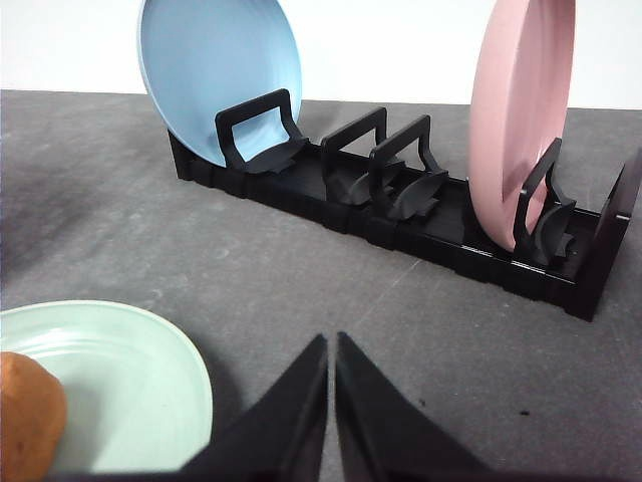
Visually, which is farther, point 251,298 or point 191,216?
point 191,216

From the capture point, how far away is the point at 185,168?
477 mm

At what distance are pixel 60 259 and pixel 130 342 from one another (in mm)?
143

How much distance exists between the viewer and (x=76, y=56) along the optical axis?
746 mm

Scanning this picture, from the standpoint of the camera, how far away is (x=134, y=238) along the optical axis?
15.33 inches

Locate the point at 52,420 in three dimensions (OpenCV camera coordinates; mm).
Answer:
(-130, 85, 213)

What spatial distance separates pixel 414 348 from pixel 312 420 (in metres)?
0.205

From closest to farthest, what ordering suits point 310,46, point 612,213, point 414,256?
point 612,213, point 414,256, point 310,46

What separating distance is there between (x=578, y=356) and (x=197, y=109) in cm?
38.2

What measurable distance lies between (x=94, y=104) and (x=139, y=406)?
615mm

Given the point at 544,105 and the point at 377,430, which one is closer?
the point at 377,430

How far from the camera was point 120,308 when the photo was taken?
0.276m

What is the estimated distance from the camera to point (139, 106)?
69.8 centimetres

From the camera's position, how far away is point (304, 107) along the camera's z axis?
68.3 centimetres

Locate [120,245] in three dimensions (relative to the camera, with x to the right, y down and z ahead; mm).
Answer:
(-174, 5, 380)

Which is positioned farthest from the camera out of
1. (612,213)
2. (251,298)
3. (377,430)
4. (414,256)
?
(414,256)

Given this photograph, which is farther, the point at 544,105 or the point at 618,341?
the point at 544,105

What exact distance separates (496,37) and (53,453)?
301 mm

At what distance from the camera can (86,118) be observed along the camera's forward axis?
0.654 m

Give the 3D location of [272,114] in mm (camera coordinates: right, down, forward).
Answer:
(-63, -136, 496)

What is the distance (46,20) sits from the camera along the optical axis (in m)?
0.721

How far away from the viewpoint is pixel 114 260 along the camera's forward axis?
1.188ft

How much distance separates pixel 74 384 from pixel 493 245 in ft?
0.927
